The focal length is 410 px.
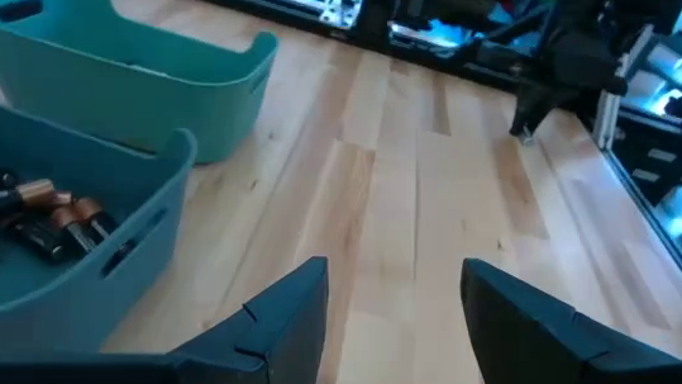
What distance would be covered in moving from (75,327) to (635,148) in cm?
81.2

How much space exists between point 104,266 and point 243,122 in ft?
0.655

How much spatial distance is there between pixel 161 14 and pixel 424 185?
1.433 feet

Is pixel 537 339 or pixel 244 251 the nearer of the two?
pixel 537 339

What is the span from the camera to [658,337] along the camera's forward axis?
30.2cm

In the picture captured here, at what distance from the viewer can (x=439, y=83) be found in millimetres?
624

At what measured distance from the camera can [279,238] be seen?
0.973ft

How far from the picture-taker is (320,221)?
32.2 cm

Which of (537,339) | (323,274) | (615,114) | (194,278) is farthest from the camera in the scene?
(615,114)

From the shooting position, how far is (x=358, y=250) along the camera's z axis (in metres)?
0.305

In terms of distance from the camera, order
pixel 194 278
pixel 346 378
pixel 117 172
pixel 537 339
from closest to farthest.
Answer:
pixel 537 339 < pixel 346 378 < pixel 194 278 < pixel 117 172

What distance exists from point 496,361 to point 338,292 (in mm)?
194

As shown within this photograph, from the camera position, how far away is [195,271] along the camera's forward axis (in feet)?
0.847

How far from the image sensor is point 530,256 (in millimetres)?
346

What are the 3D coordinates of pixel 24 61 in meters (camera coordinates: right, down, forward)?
(-0.218, -0.090, 0.295)

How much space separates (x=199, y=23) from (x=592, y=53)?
1.621ft

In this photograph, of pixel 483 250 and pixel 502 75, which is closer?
pixel 483 250

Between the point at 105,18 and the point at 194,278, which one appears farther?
the point at 105,18

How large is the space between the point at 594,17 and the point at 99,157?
1.636 ft

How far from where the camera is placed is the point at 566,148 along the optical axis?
544mm

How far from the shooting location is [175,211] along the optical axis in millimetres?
222

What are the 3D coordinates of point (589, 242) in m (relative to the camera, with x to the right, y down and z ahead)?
(0.241, 0.049, 0.382)

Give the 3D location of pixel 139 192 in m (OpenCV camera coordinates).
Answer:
(-0.134, 0.000, 0.280)
